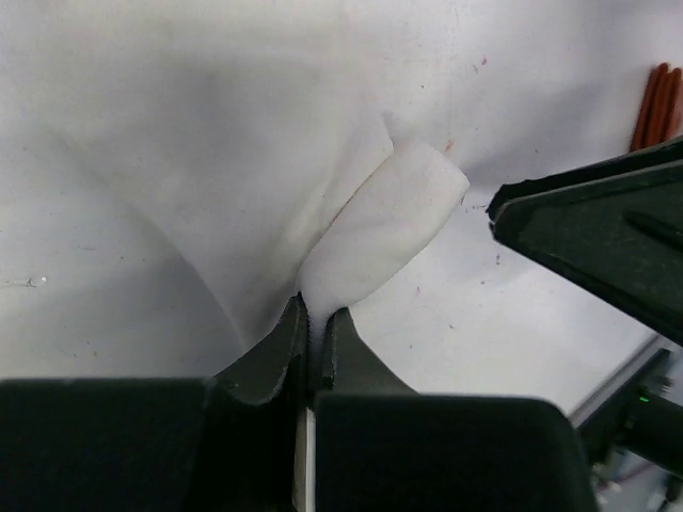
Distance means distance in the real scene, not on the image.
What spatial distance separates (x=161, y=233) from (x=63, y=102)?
41mm

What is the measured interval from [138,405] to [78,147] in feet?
0.324

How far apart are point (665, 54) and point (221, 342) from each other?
354mm

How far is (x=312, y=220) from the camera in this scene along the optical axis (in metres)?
0.152

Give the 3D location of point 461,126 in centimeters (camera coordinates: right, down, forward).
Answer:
(5.5, -6.0, 18.8)

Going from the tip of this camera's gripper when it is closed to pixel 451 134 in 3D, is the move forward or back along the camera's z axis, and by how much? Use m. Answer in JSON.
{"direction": "forward", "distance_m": 0.037}

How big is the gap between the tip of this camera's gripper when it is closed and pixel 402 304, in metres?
0.058

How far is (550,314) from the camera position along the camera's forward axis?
287 millimetres

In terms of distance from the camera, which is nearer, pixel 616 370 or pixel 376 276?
pixel 376 276

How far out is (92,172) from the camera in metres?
0.110

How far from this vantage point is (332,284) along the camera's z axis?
0.447 ft

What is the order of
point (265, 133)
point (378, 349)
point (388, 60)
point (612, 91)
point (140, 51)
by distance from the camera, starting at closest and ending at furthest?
point (140, 51) → point (265, 133) → point (388, 60) → point (378, 349) → point (612, 91)

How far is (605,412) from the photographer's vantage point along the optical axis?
39.1 centimetres

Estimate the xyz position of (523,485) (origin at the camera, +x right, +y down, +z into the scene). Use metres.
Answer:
(0.013, 0.016, 0.029)

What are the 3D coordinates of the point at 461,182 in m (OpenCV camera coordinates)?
(0.043, -0.027, 0.148)

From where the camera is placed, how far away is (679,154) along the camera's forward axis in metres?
0.142

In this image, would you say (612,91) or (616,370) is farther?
(616,370)

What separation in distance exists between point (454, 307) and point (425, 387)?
46mm

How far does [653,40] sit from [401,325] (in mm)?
265

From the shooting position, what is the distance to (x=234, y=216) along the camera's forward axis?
136 mm

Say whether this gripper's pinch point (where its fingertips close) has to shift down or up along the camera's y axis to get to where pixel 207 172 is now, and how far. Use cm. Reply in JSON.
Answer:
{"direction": "up", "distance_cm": 4.4}

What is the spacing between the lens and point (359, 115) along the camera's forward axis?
154 mm

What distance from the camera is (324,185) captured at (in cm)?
15.2

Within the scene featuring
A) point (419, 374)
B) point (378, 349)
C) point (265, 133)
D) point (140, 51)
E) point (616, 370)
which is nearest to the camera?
point (140, 51)

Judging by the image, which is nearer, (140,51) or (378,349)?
(140,51)

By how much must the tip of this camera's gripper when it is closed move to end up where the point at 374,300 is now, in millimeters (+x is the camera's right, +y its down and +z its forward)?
(21, 1, 34)

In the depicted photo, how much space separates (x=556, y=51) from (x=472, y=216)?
0.099 metres
